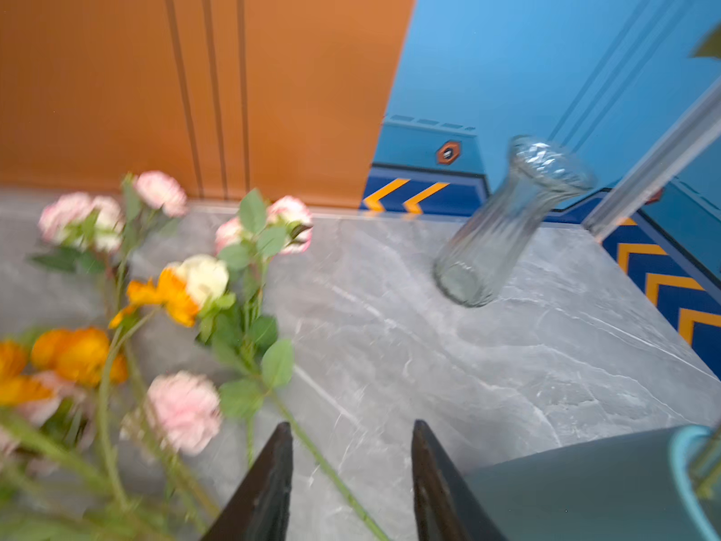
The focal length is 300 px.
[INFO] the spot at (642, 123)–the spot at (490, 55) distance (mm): 371
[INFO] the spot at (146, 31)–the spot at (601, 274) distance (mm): 815
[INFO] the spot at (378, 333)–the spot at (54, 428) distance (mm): 320
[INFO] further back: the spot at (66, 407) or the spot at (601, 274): spot at (601, 274)
